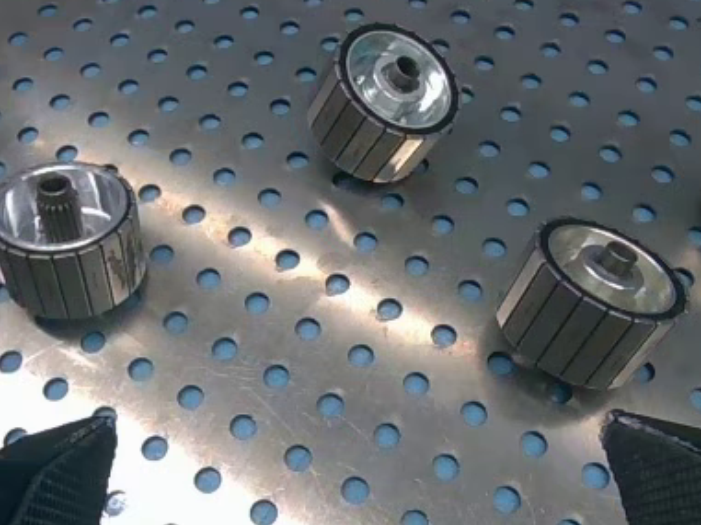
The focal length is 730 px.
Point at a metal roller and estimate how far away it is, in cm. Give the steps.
Location: (591, 301)
Opposite edges: (519, 270), (659, 340)
Size in the image = √((659 - 519)² + (340 - 270)²) = 157 px
Real size ≈ 3.6 cm
Depth = focal length × real size / size in the image = 730 × 3.6 / 157 = 16.7 cm
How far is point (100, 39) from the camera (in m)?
0.248
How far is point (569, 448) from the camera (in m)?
0.187
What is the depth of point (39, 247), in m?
0.178
